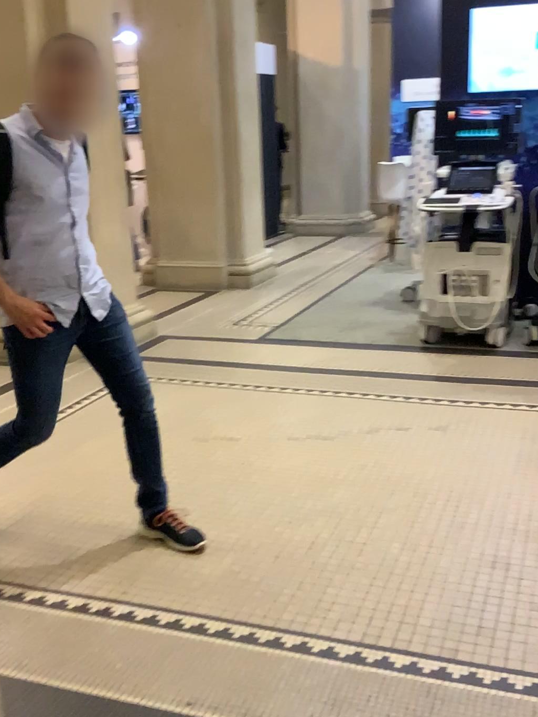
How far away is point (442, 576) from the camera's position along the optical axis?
2686 millimetres

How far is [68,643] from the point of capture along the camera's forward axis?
2419 mm

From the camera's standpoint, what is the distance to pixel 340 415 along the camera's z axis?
433 cm

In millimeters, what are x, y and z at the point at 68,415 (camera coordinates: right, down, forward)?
(-1058, 305, 4463)

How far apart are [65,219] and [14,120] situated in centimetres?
33

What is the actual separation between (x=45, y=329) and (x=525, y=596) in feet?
5.63

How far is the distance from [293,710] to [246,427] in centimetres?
216

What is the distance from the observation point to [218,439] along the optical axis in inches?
159

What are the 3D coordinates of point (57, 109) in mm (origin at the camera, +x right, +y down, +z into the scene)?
(-647, -763, 2605)

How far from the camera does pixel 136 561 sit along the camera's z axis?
2867 mm

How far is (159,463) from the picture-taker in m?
3.74

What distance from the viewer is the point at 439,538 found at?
296 cm

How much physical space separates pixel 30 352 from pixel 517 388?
2842 mm

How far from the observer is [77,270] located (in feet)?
9.22

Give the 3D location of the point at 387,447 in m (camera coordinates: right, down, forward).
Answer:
(0.55, 0.41, 3.88)

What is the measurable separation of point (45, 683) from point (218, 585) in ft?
2.13

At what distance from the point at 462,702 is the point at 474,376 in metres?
2.89

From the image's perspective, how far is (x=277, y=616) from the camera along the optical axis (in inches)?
99.0
